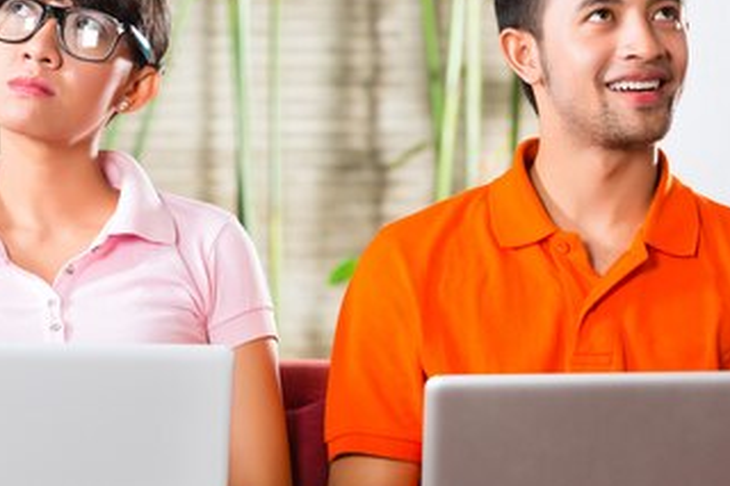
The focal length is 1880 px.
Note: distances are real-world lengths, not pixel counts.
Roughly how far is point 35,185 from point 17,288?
0.47 ft

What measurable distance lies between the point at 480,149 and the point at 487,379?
1604 millimetres

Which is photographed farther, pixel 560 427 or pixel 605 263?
pixel 605 263

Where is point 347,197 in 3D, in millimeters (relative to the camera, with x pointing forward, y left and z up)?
(3302, 30, 80)

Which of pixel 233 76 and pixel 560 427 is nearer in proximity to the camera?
pixel 560 427

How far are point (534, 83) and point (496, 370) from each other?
38cm

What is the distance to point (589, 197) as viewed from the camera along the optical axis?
2.29 m

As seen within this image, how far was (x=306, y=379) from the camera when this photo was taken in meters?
2.34

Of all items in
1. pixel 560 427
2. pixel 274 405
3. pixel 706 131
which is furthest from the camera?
pixel 706 131

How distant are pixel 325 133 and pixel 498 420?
163 cm

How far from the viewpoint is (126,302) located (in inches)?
86.3

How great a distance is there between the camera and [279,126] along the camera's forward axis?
10.8 ft

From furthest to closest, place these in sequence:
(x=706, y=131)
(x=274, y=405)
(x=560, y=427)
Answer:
1. (x=706, y=131)
2. (x=274, y=405)
3. (x=560, y=427)

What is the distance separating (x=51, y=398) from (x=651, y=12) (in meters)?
0.94

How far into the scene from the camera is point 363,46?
331 centimetres

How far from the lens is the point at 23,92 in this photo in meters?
2.17

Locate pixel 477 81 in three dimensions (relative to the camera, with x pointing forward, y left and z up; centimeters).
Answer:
(329, -20, 28)

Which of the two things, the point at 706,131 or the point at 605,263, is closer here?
the point at 605,263

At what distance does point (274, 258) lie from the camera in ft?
10.8

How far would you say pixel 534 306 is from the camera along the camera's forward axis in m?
2.21

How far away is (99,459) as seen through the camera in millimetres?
1677

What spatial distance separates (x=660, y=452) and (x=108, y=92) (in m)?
0.84

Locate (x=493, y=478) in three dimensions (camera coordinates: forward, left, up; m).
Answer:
(1.73, -0.12, -0.22)
